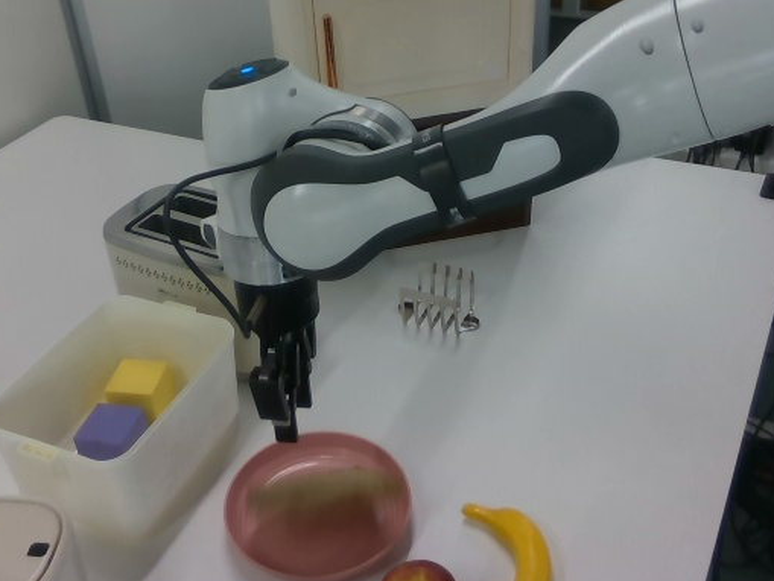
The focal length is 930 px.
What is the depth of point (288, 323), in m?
0.808
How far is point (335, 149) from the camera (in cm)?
65.2
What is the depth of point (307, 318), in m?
0.818
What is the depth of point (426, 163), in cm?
60.7
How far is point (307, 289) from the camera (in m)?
0.809
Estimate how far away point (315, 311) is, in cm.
82.7
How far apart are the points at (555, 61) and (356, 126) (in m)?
0.156
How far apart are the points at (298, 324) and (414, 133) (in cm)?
20.0
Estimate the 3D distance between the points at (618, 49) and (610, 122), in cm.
4.7
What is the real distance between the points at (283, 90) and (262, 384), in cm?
25.6
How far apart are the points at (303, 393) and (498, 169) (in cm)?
39.6
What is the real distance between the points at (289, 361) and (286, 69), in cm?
27.0
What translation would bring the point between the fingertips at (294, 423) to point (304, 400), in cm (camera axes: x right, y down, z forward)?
1.0, -2.0, 1.4
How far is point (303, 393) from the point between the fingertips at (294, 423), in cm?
3.1
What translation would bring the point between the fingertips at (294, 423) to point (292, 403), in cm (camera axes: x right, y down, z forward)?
0.0, -2.9, -5.3
